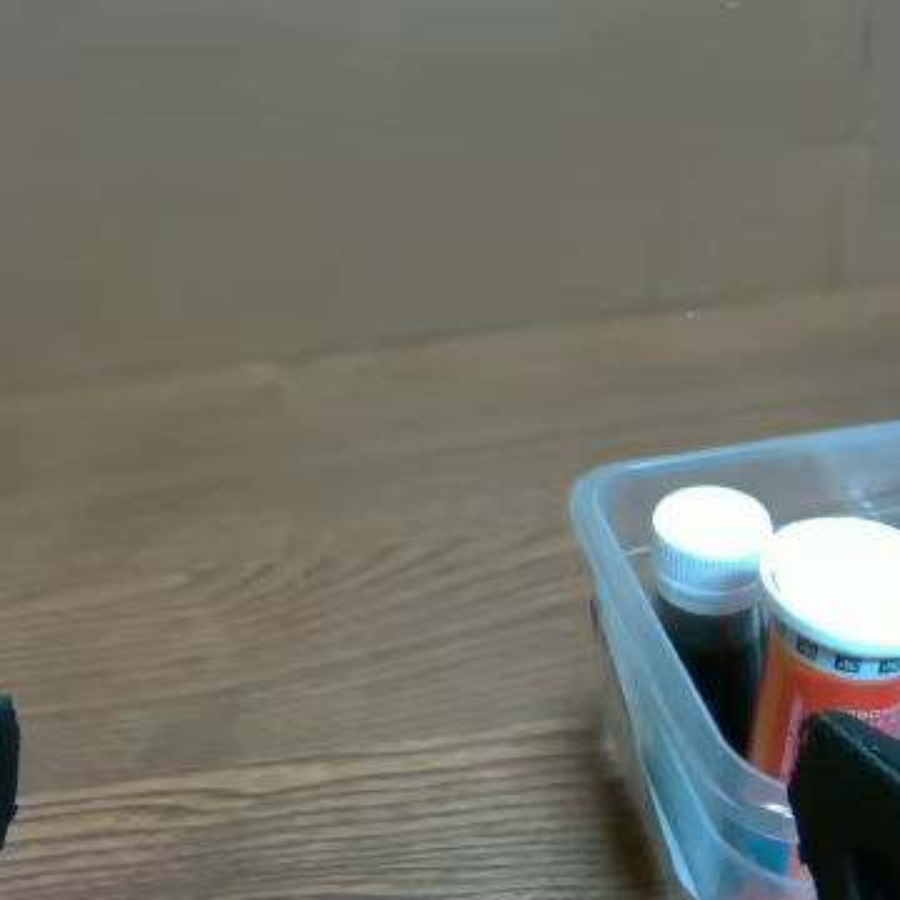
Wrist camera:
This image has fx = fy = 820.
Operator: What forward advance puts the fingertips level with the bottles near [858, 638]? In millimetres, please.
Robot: about 39 mm
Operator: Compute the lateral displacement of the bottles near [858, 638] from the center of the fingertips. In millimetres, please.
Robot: right: 78 mm
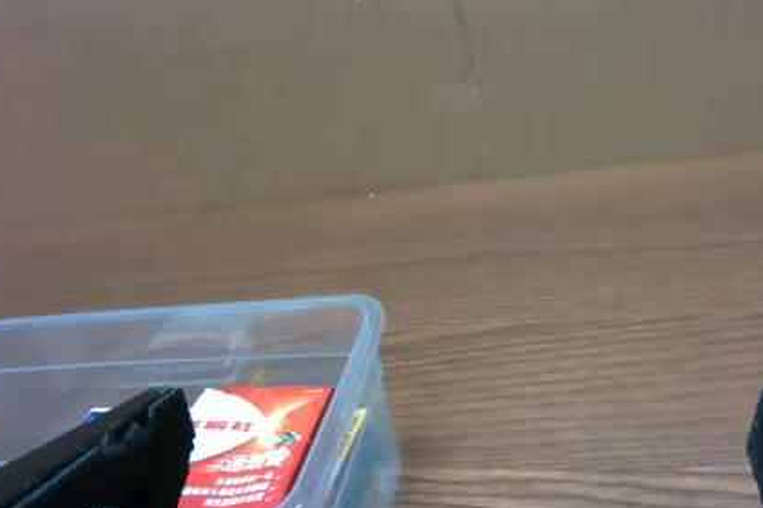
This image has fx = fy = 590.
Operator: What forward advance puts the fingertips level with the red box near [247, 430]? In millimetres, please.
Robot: about 128 mm
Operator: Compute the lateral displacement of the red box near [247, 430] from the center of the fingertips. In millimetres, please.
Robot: left: 99 mm
